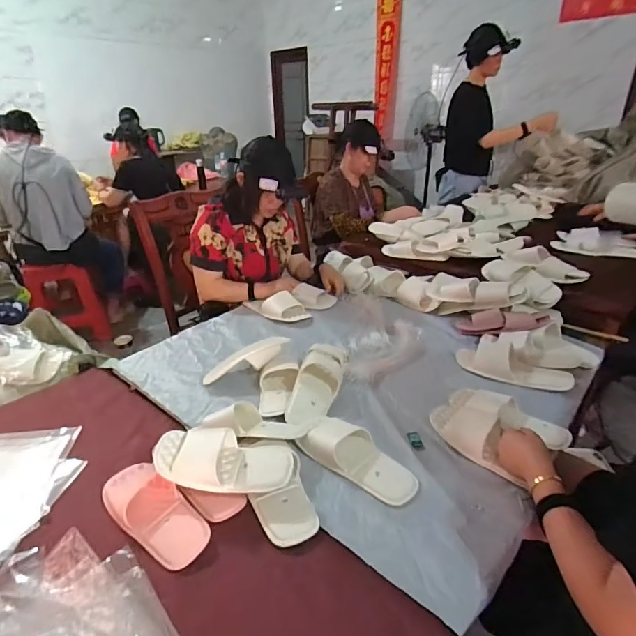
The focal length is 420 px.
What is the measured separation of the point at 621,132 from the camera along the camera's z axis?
1674mm

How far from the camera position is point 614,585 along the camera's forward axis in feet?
1.543

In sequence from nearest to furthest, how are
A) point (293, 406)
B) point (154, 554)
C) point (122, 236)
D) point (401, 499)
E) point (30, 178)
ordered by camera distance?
point (154, 554)
point (401, 499)
point (293, 406)
point (30, 178)
point (122, 236)

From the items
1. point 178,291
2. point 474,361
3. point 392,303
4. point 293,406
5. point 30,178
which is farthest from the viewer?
point 30,178

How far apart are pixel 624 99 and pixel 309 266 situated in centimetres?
199.3

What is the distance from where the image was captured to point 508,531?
0.643m

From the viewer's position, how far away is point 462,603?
0.563 metres

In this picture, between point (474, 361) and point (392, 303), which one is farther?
point (392, 303)

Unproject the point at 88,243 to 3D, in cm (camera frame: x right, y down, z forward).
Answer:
(-113.7, -36.9, 210.1)

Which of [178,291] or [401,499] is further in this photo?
[178,291]

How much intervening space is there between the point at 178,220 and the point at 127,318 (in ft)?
3.608

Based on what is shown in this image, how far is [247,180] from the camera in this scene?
4.085ft

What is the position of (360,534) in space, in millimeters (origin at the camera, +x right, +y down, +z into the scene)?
(65, 336, 657)

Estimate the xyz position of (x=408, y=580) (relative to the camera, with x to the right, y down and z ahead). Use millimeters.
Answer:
(128, 372, 600)

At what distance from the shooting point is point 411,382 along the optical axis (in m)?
0.947

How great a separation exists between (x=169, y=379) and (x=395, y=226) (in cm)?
91.6

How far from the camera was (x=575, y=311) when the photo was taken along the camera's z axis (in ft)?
3.637

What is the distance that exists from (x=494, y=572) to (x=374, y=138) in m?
1.491

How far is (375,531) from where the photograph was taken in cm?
65.8

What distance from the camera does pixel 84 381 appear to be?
1.011 meters

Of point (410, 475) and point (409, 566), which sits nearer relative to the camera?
point (409, 566)

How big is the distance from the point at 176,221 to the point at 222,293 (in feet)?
1.517

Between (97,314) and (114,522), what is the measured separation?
1.792 m
